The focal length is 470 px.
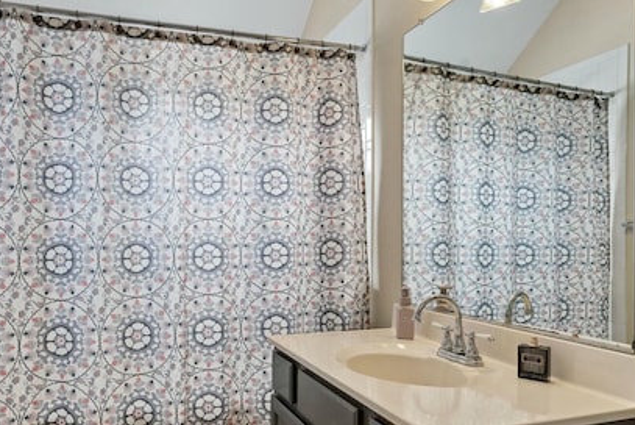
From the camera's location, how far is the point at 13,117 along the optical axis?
68.6 inches

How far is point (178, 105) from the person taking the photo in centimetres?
201

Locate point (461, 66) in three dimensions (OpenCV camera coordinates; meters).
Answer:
(0.51, -0.52, 1.85)

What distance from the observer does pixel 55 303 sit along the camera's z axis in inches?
68.6

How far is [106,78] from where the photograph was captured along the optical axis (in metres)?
1.90

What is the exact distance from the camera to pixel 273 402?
1.75 m

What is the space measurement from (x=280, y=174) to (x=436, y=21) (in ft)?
2.79

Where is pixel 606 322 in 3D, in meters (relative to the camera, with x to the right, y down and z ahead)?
(0.72, 0.28, 1.25)

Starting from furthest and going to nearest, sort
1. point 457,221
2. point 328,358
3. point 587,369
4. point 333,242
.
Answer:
point 333,242 > point 457,221 > point 328,358 > point 587,369

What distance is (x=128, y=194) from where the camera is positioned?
1887 mm

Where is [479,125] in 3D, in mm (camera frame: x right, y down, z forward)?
(559, -295, 1767)

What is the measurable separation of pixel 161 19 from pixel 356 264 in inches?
67.7

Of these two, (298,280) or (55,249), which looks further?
(298,280)

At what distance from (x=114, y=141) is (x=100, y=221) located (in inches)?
13.1

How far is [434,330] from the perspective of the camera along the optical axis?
1.80 metres

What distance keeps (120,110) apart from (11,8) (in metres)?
0.54

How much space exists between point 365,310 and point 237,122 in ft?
3.43

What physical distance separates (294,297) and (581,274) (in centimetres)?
115

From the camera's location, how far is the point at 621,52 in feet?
4.16

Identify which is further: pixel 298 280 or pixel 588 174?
pixel 298 280

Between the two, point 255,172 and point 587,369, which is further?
point 255,172

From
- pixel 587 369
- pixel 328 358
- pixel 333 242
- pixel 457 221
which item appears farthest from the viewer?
pixel 333 242

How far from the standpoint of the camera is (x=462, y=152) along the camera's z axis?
1.83 metres
